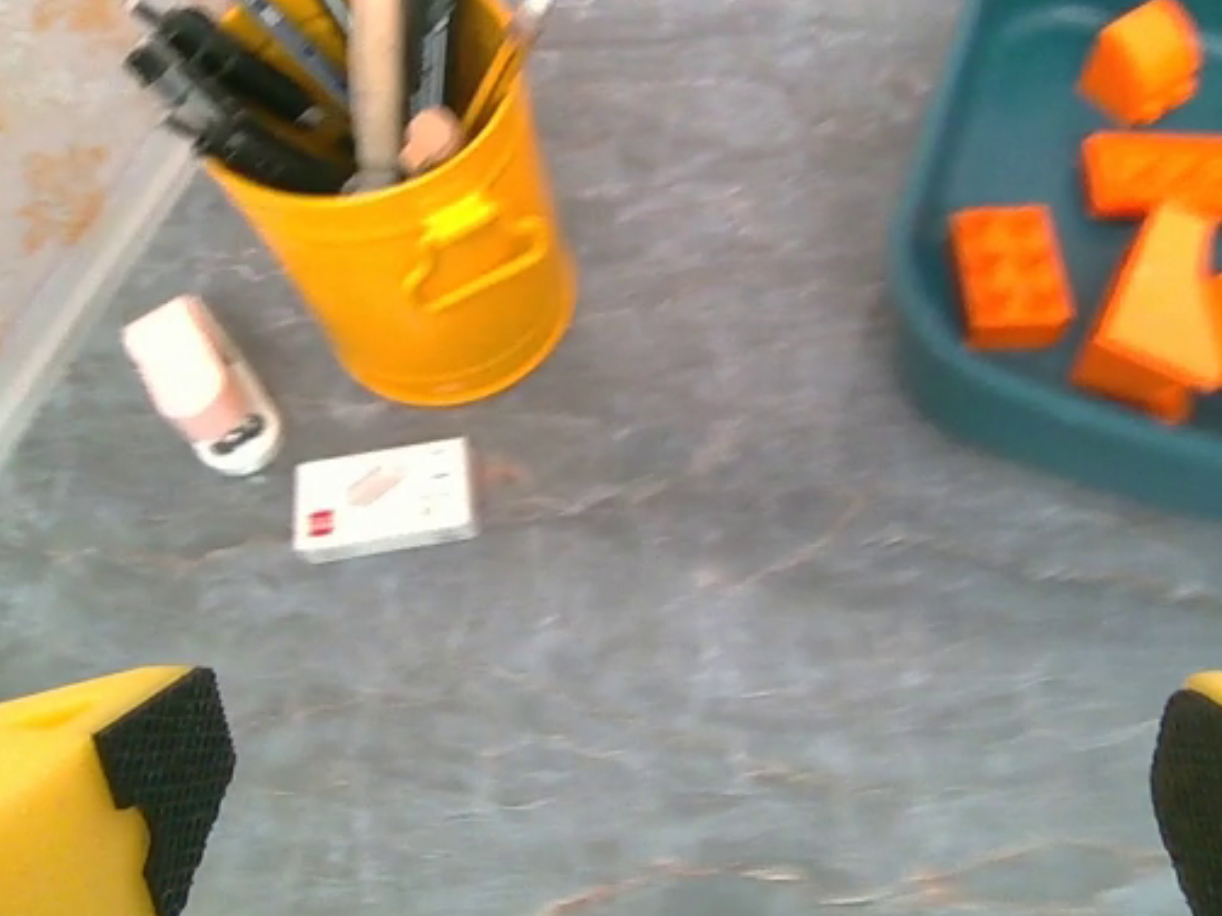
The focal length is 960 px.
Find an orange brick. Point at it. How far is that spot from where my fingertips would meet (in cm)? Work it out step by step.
Where the fingertips would meet: pixel (692, 718), depth ≈ 9.4 cm
Orange brick: pixel (1009, 263), depth ≈ 33.3 cm
Ahead = object depth − fingertip depth = 33.3 − 9.4 = 23.9 cm
Right of the fingertips ≈ 11.4 cm
Down from the fingertips ≈ -7.0 cm
Straight-line distance = √(ahead² + right² + down²) = √(23.9² + 11.4² + (-7.0)²) = 27.4 cm
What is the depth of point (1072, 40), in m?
0.409
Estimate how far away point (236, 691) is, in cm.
29.4
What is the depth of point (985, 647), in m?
0.293
